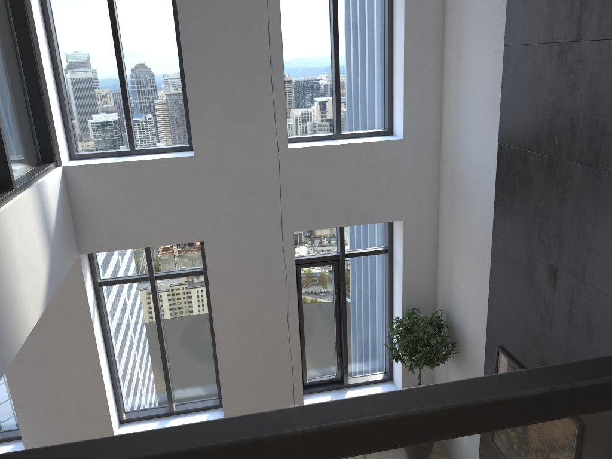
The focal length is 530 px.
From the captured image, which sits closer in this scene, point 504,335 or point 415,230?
point 504,335

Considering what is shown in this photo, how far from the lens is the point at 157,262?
20.6 feet

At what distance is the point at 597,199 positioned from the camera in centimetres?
319

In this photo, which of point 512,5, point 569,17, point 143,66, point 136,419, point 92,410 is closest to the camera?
point 569,17

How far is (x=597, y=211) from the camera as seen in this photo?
3.21m

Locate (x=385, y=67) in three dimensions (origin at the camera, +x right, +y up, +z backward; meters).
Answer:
(0.91, 1.86, -6.09)

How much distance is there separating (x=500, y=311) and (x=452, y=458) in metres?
4.06

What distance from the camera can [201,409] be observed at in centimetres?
683

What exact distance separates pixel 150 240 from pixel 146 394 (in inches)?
89.2

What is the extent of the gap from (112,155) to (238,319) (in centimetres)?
230

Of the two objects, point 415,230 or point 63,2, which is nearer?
point 63,2

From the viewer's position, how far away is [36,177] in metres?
4.62

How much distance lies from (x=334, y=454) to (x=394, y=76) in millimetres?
5804

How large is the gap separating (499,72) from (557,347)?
241 cm

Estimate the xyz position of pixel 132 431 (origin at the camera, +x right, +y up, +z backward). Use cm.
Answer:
(-214, -248, -652)

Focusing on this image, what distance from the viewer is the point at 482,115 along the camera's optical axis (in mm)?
5056

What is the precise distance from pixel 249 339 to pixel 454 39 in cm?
401

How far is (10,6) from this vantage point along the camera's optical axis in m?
4.78

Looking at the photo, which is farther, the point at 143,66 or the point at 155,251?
the point at 155,251

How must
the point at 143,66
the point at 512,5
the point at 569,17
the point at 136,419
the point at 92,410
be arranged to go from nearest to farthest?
the point at 569,17 < the point at 512,5 < the point at 143,66 < the point at 92,410 < the point at 136,419

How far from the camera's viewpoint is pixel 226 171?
565 centimetres

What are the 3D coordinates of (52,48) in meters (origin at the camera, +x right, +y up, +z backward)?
(-2.54, 1.81, -5.30)

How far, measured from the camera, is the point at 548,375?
0.69 m
